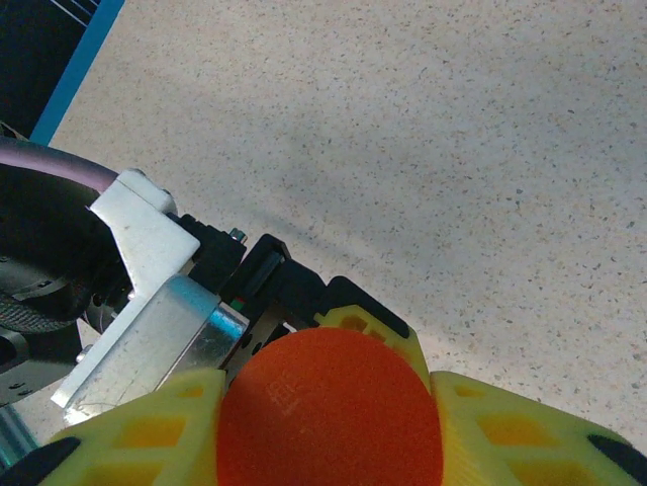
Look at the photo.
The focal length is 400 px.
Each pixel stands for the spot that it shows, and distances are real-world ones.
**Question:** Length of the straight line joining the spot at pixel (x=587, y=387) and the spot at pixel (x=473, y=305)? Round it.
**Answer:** 8 cm

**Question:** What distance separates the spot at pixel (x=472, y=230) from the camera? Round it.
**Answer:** 30 cm

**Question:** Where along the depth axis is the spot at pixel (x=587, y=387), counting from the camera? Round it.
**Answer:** 25 cm

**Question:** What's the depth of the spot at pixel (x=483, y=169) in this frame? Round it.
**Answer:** 31 cm

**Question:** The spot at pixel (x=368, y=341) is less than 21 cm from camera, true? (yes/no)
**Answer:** yes

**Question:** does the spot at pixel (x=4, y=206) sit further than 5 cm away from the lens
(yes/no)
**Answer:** yes

